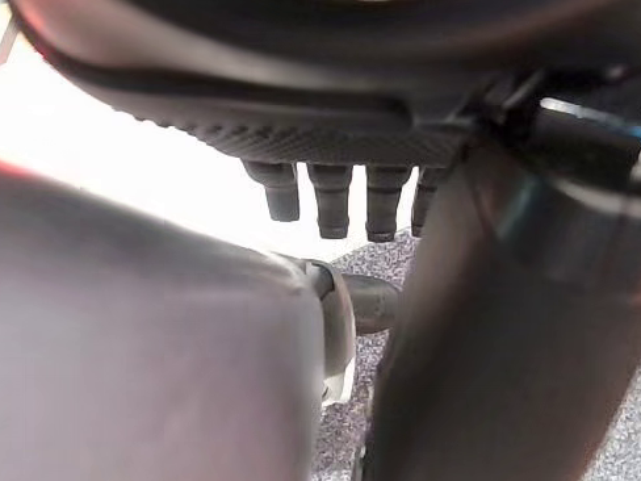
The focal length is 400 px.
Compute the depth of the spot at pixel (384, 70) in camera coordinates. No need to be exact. 5 centimetres
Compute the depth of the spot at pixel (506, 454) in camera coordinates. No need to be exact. 6 centimetres
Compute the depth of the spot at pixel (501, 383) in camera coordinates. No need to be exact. 6 centimetres
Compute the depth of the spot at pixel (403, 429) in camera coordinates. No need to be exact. 7 centimetres
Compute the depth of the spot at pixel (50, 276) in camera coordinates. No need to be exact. 6 centimetres
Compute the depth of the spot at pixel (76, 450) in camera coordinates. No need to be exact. 6 centimetres
